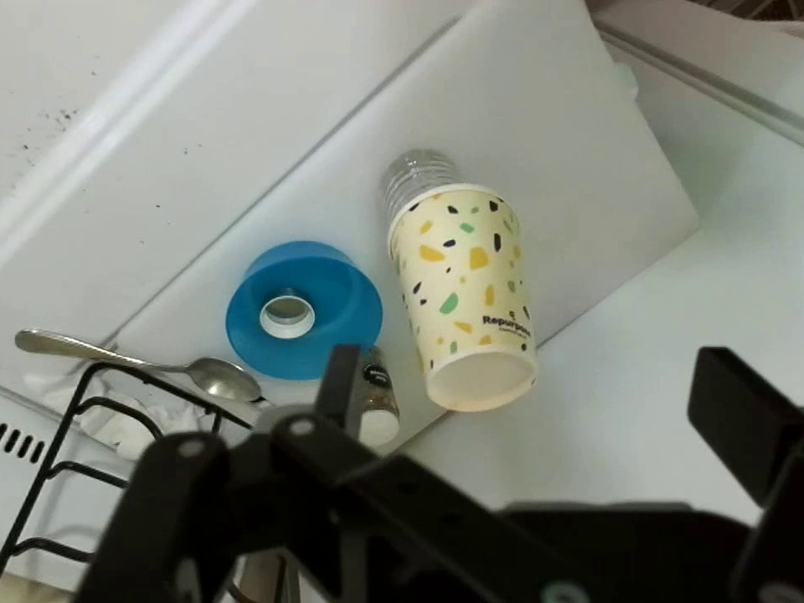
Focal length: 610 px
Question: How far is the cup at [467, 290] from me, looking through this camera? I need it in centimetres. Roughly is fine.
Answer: 33 centimetres

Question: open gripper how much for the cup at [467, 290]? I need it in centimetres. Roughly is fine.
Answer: 7 centimetres

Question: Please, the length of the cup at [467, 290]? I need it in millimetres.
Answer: 135 millimetres

